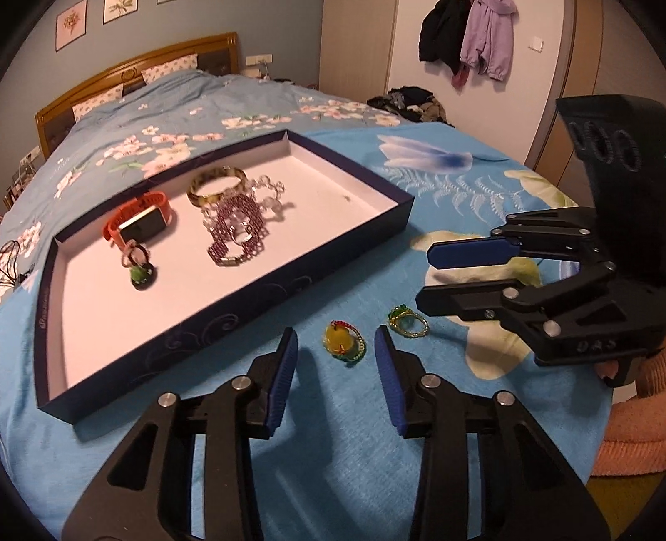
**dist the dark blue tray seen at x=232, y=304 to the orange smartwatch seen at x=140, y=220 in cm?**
Approximately 12.8 cm.

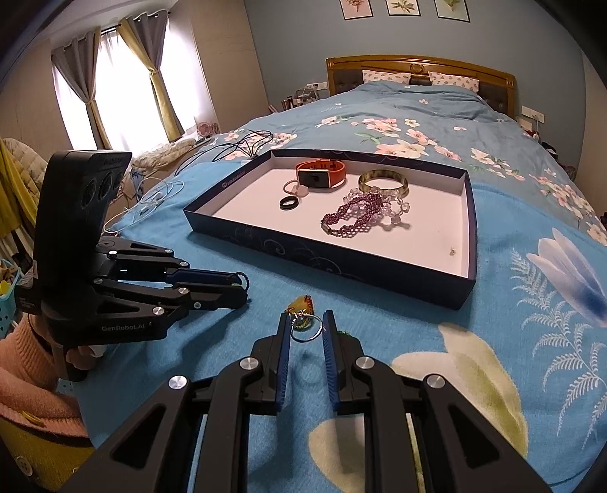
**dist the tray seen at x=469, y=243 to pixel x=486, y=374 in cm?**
Approximately 10.7 cm.

